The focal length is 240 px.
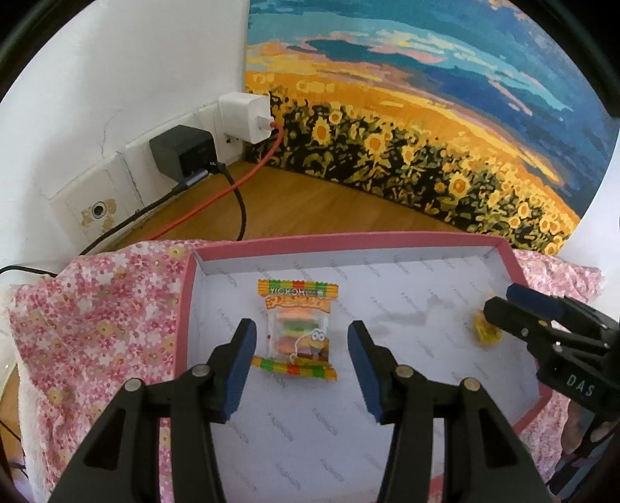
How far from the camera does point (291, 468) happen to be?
0.103 m

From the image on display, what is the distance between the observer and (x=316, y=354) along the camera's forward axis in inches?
4.83

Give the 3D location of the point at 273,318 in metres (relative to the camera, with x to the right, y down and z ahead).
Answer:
(-0.014, 0.028, 0.121)

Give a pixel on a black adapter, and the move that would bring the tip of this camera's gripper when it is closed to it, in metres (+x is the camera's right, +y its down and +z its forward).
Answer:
(182, 149), offset (-0.096, -0.129, 0.031)

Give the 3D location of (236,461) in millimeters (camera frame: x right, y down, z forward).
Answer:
(-38, 118, 102)

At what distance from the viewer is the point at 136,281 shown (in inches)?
5.60

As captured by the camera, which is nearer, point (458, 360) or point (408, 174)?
point (458, 360)

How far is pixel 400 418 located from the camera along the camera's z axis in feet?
0.179

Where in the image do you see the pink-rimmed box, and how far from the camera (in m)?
[349,242], 0.162 m

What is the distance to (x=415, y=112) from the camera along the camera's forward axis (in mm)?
188

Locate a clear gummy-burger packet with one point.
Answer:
[297, 329]

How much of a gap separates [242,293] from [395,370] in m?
0.115

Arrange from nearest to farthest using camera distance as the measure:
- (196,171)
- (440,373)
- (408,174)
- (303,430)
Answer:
1. (303,430)
2. (440,373)
3. (196,171)
4. (408,174)

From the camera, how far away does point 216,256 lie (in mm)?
151

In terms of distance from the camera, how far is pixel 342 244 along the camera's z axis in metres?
0.162

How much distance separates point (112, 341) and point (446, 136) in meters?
0.360

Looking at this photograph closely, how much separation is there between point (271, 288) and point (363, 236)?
7.6 centimetres

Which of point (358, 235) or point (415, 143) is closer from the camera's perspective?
point (358, 235)

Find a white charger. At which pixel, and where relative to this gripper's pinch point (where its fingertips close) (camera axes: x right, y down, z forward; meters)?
[244, 116], offset (-0.058, -0.189, 0.079)

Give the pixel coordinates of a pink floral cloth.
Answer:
(97, 310)

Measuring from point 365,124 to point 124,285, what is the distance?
0.892 ft

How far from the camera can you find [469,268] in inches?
7.35
